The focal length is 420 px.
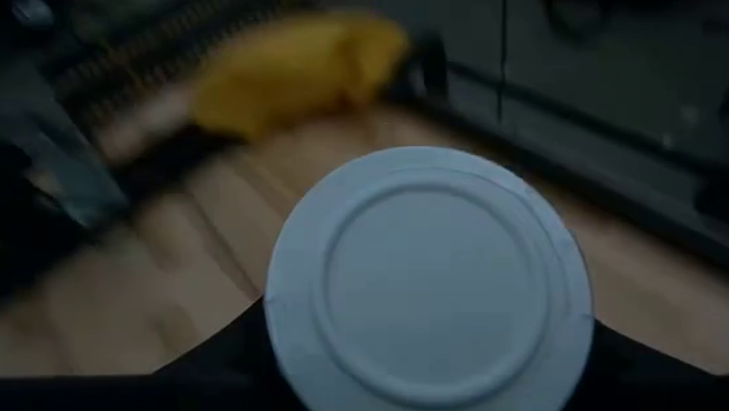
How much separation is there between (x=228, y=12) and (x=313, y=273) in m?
2.754

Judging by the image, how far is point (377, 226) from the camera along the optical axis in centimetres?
6.3

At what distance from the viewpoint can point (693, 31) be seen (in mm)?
1802

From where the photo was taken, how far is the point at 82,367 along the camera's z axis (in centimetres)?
33.7

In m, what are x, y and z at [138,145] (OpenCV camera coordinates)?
(-0.269, -0.071, 0.505)

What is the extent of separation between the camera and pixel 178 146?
485 mm

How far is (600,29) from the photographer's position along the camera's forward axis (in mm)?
1934

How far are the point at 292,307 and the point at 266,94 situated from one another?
1.418 ft

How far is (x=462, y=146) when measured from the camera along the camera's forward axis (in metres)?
0.415

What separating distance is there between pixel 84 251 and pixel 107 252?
0.096 feet

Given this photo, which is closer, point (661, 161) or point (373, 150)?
point (373, 150)

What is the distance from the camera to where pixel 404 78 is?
1.566 feet

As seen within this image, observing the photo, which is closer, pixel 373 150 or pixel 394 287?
pixel 394 287

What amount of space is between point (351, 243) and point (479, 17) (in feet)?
7.806

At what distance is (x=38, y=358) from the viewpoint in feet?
1.150

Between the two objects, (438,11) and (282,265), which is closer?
(282,265)

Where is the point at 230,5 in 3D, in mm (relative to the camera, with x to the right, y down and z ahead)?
(-792, -1176, 2512)
